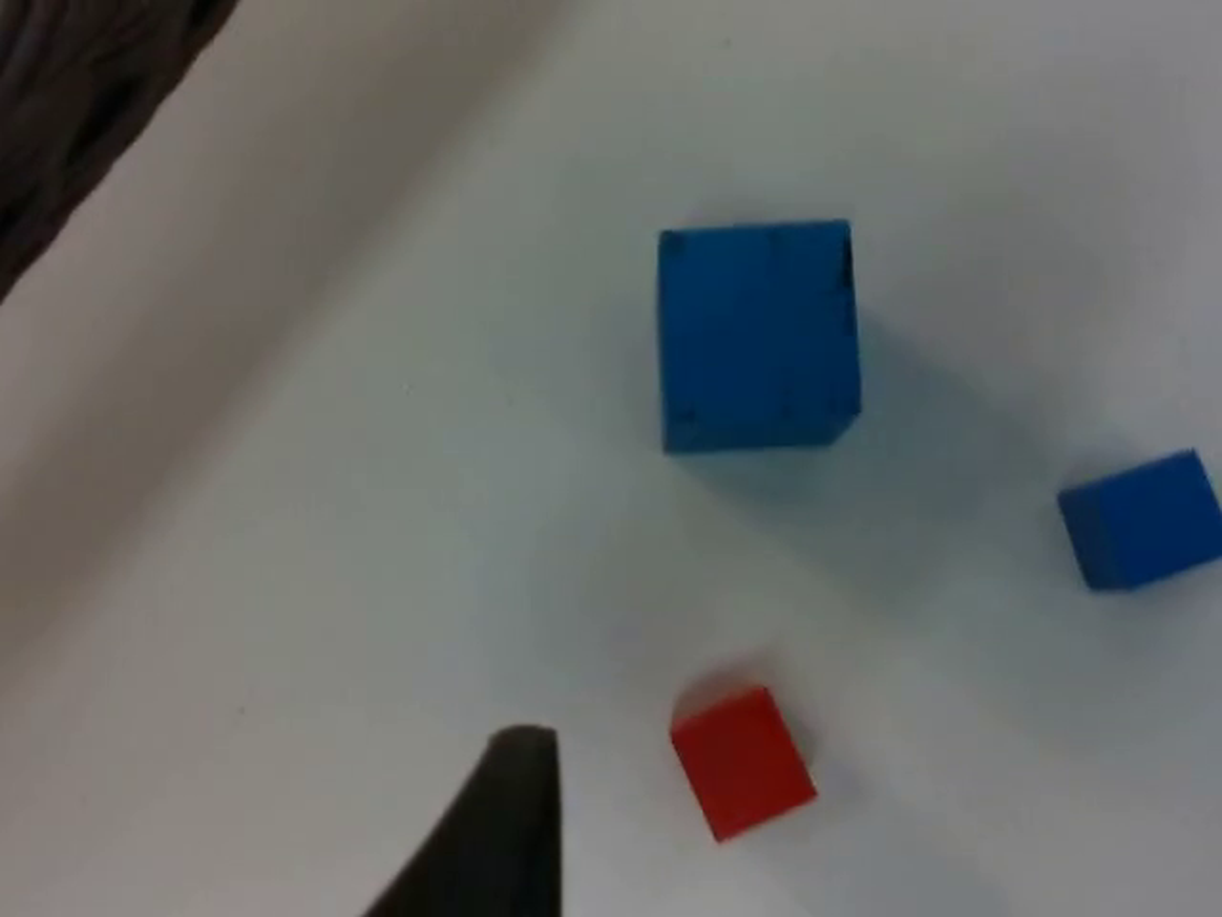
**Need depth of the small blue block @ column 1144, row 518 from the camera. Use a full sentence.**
The estimated depth of the small blue block @ column 1144, row 518 from the camera is 30.2 cm.

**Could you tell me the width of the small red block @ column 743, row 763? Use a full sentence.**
The small red block @ column 743, row 763 measures 2.7 cm across.

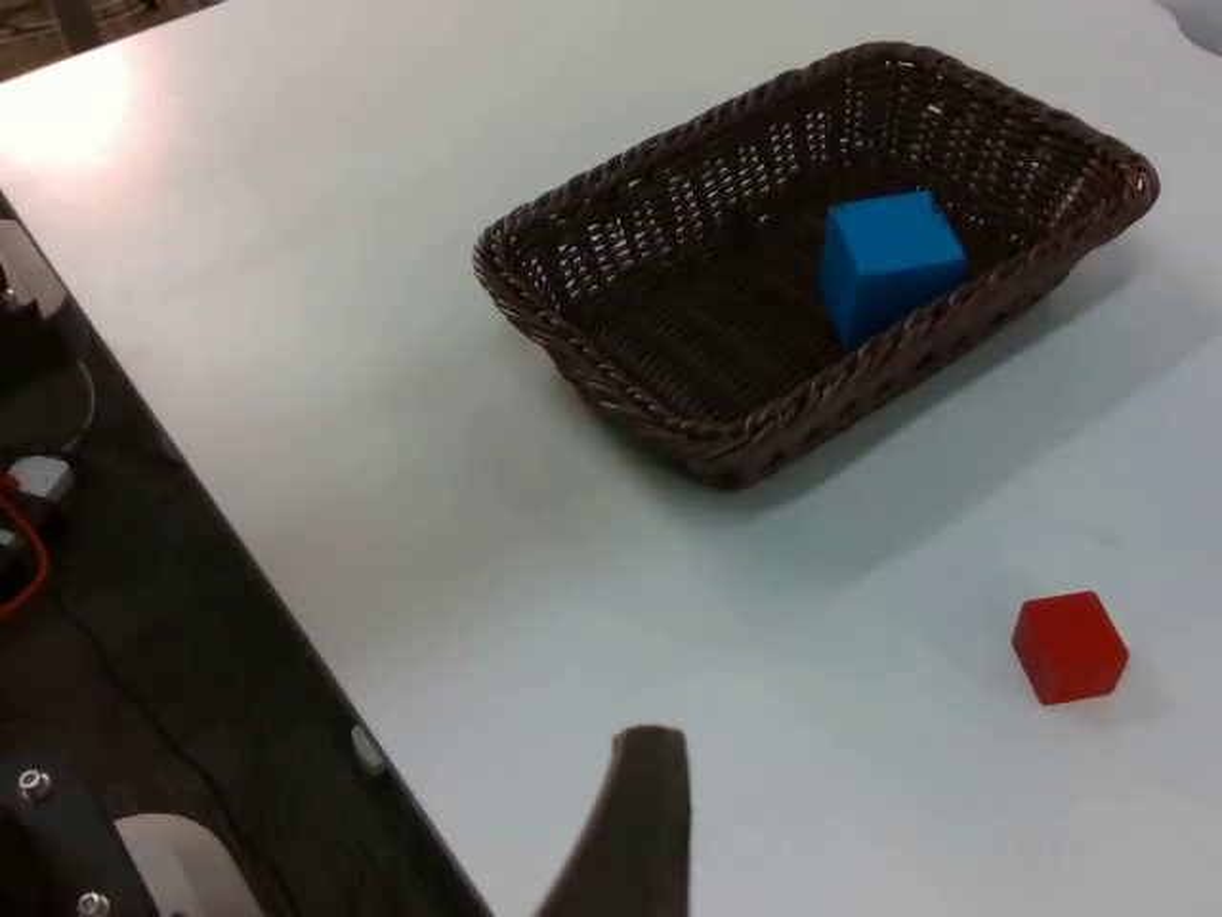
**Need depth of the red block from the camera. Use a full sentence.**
The estimated depth of the red block from the camera is 42.7 cm.

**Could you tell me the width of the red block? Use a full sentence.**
The red block measures 3.9 cm across.

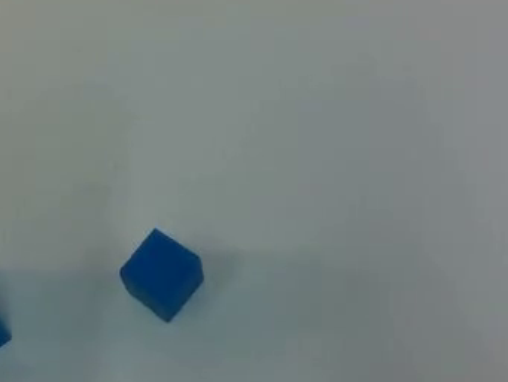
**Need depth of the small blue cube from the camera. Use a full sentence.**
The estimated depth of the small blue cube from the camera is 43.3 cm.

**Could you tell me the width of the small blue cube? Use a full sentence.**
The small blue cube measures 3.6 cm across.

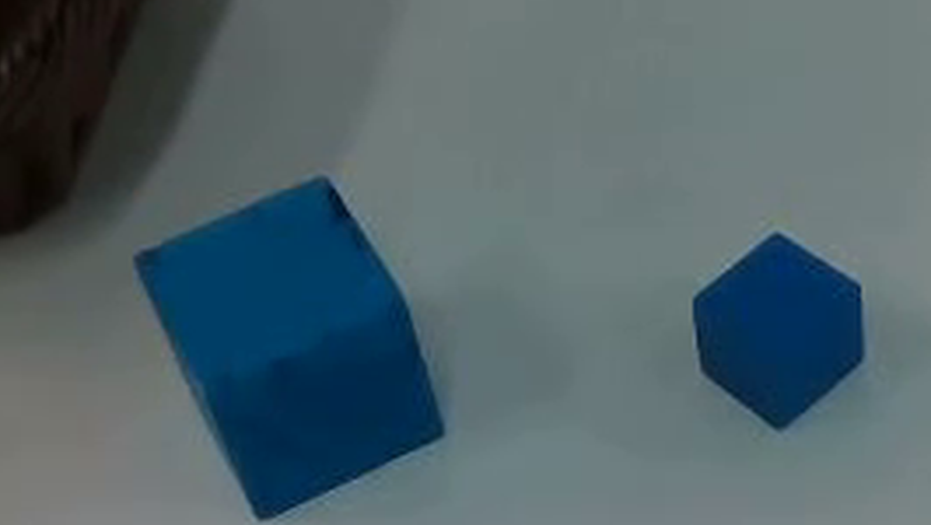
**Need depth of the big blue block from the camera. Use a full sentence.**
The estimated depth of the big blue block from the camera is 47.0 cm.

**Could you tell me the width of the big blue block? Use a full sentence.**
The big blue block measures 4.9 cm across.

